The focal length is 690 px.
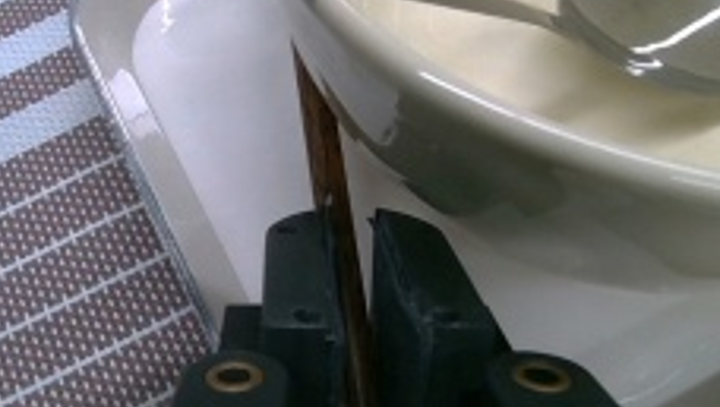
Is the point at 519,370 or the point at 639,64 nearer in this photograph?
the point at 519,370

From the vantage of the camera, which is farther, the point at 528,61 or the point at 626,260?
the point at 528,61

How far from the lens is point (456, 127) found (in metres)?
0.07

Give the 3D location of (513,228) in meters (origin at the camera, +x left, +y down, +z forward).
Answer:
(-0.017, 0.003, 0.080)

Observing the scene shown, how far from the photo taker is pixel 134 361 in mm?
119

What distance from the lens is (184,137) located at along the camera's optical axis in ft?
0.46

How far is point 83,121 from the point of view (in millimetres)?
144

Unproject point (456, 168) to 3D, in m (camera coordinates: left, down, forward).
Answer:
(-0.010, -0.004, 0.078)

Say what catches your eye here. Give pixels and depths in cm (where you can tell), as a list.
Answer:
- metal spoon (686, 14): 13.9 cm
- thin brown chopstick (326, 153)

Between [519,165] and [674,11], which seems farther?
[674,11]

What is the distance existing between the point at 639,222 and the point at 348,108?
3.8 centimetres

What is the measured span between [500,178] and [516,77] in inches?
3.02

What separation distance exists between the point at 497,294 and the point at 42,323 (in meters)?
0.08

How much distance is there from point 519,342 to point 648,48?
6.1cm

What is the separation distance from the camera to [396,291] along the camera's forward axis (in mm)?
83

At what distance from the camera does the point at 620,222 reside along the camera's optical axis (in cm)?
7.2

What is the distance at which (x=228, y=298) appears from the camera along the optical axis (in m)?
0.12

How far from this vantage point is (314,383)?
71mm
